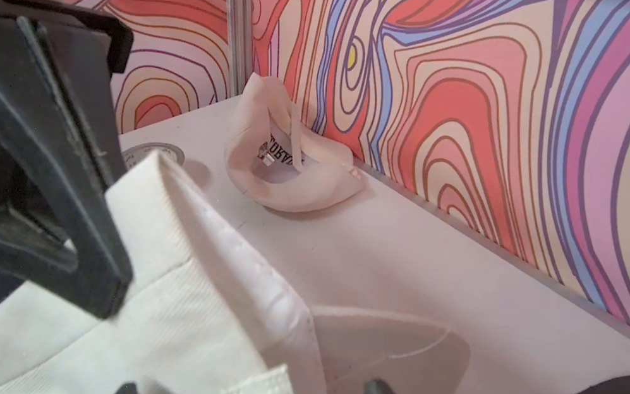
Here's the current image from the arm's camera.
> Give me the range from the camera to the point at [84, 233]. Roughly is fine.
97mm
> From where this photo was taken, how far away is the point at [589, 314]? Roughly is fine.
486mm
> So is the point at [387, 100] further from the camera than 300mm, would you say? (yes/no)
Yes
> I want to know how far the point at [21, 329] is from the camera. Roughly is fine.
119mm
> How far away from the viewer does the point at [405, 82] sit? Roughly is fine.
599mm
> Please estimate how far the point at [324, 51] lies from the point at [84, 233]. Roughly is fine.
640mm
